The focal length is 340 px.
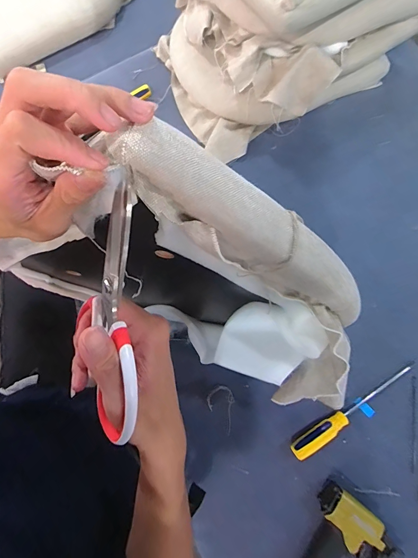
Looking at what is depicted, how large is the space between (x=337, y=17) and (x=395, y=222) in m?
0.45

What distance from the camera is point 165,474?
0.883ft

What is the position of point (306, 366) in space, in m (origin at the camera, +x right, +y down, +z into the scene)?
(0.130, 0.116, 0.484)

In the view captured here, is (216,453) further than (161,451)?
Yes

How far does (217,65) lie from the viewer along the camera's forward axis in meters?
0.77

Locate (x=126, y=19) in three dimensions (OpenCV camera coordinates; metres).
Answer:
(-0.250, -0.779, 0.955)

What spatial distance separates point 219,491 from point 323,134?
0.80m

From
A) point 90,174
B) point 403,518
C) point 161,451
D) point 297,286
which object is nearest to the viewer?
point 90,174

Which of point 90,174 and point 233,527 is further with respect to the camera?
point 233,527

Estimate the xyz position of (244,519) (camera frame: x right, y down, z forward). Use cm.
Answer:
(5.5, 39.3, 60.0)

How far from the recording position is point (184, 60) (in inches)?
31.87

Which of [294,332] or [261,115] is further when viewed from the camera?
[261,115]

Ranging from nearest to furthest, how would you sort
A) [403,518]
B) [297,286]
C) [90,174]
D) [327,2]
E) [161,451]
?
1. [90,174]
2. [161,451]
3. [297,286]
4. [327,2]
5. [403,518]

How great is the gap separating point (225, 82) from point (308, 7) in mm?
244

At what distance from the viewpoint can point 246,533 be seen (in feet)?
1.94

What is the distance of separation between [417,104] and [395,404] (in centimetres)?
71.9

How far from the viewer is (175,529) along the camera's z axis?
293mm

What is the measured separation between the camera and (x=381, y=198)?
2.652 ft

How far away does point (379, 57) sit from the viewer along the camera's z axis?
802 mm

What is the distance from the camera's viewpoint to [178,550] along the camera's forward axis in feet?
0.98

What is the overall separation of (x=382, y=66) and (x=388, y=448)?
2.769 ft

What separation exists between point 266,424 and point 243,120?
0.67m

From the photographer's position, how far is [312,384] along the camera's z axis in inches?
19.63
